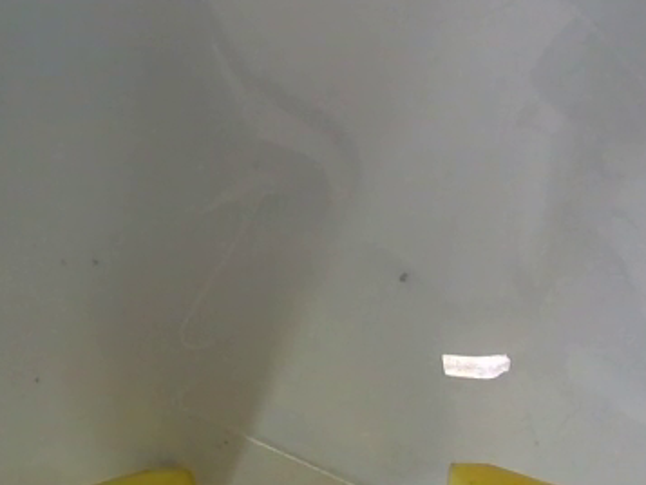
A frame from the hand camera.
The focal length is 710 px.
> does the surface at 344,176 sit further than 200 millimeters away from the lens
no
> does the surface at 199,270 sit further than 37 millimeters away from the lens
yes
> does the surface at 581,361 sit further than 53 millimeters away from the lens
yes
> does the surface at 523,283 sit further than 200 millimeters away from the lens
no
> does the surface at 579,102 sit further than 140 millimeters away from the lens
no
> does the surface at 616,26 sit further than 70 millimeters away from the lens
yes
